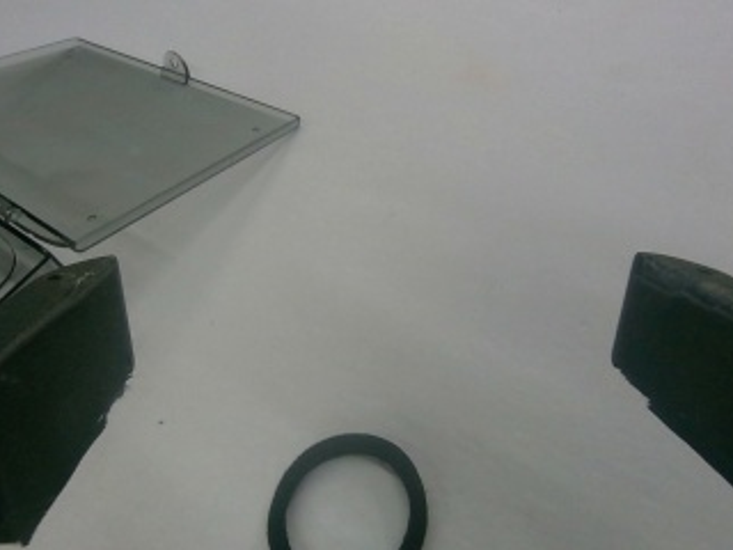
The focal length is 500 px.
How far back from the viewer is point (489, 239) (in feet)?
0.634

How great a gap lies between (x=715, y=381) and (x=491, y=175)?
0.152 metres

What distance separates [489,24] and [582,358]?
19.1 centimetres

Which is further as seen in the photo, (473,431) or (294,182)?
(294,182)

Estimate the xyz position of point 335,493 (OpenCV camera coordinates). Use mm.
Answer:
(-9, 65, 148)

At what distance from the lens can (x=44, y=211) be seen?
225 mm

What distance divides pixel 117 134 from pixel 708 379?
26.7cm

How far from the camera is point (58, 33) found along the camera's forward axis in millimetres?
315

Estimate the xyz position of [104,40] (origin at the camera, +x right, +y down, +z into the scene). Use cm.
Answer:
(-16.6, -14.9, 30.4)

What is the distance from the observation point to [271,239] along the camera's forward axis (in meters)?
0.204

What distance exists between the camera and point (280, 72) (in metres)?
0.265

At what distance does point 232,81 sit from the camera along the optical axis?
0.872 feet

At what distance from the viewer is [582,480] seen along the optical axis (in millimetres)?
145

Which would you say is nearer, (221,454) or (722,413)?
(722,413)

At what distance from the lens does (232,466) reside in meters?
0.155

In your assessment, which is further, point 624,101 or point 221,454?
point 624,101

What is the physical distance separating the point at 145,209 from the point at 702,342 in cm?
21.2
